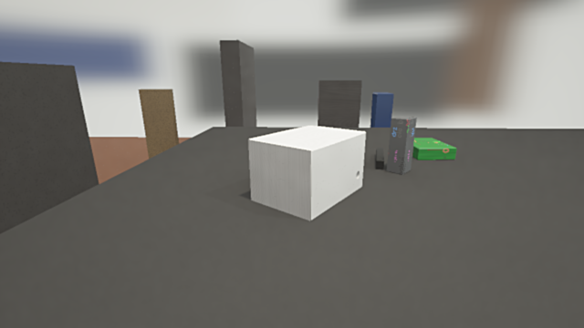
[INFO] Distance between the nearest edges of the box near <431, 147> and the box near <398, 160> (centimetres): 5 cm
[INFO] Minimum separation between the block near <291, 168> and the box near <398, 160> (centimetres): 6 cm
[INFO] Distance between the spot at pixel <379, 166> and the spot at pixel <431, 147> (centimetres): 9 cm
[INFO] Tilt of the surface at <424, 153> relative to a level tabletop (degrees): 88°
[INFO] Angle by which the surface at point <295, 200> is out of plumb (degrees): 0°
